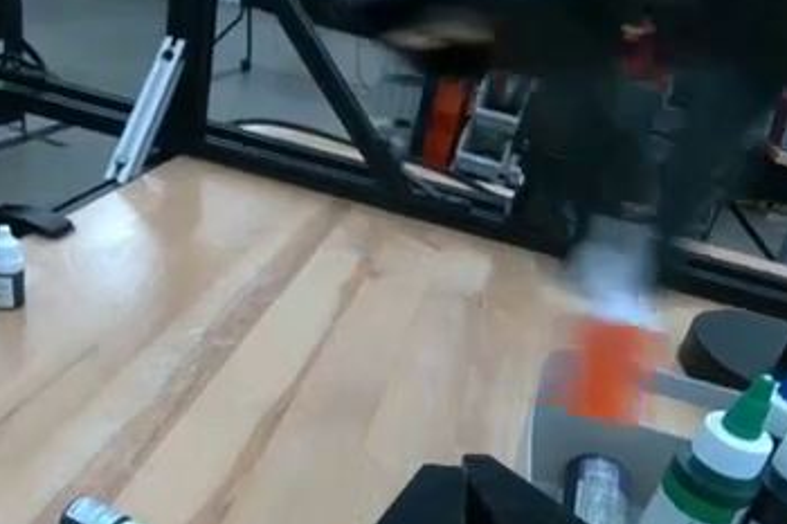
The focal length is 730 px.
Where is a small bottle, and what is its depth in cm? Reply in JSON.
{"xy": [5, 253], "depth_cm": 41.3}
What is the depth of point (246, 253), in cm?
56.2
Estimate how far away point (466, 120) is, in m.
2.415
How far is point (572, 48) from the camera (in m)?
0.166
